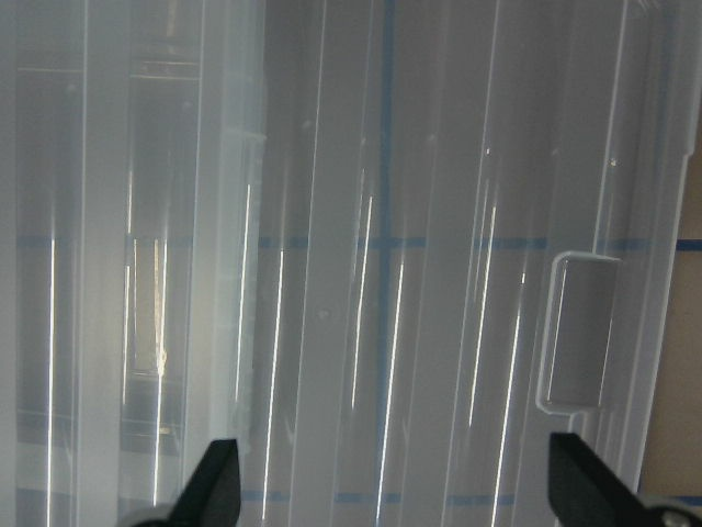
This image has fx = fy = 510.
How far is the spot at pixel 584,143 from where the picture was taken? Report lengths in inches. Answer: Looks like 17.1 inches.
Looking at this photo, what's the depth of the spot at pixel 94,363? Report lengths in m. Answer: Roughly 0.461 meters.
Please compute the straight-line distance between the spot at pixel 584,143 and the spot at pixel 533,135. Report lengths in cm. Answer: Best guess: 4.4 centimeters.
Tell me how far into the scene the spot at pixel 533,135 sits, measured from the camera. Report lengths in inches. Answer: 17.1 inches from the camera.
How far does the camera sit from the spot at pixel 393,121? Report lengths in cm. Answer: That's 43.6 centimeters.
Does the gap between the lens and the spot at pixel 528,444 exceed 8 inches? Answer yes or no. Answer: yes
